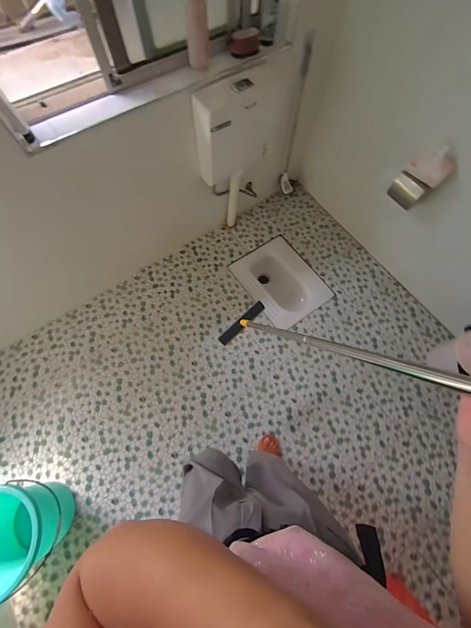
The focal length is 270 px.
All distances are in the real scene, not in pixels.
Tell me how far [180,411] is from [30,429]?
0.71 meters

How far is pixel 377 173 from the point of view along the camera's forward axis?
1.56 metres

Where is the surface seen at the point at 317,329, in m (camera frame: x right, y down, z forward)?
(0.456, 0.084, 1.477)

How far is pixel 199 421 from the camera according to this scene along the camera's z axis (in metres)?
1.29

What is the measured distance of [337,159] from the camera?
1.70m

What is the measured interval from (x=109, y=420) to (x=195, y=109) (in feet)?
4.53

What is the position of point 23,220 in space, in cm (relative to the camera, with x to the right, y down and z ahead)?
(-100.3, -44.1, 125.6)

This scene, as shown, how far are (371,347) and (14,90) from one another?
1.90 m

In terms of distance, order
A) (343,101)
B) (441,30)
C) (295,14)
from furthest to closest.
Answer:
(343,101) → (441,30) → (295,14)

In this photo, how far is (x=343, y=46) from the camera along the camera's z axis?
1291 mm

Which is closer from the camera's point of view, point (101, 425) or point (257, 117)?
point (257, 117)

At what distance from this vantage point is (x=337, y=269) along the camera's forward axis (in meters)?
1.62

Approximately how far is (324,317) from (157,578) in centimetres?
146.4

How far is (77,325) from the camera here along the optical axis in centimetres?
145.7

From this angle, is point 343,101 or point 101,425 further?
point 343,101

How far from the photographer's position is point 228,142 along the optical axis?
41.69 inches

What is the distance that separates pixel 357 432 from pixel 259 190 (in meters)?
1.50

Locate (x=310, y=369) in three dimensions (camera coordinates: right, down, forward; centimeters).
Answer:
(39.3, 29.3, 140.0)

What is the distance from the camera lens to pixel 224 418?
1.30m

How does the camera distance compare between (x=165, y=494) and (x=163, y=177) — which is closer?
(x=165, y=494)

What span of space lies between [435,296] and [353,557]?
1398mm

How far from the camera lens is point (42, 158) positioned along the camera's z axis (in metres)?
1.20

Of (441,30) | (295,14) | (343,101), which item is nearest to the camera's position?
(295,14)
